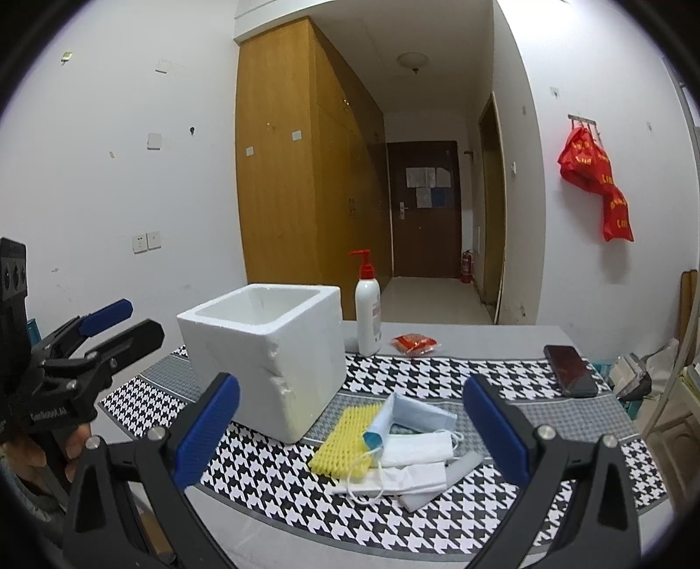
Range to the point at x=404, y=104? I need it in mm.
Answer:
~3008 mm
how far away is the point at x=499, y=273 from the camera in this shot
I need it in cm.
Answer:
~253.0 cm
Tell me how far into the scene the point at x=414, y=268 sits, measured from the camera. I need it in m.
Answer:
~3.971 m
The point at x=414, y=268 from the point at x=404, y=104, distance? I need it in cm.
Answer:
~248.0 cm
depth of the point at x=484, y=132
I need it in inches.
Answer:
~83.6 in
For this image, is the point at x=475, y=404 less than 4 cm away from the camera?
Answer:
no
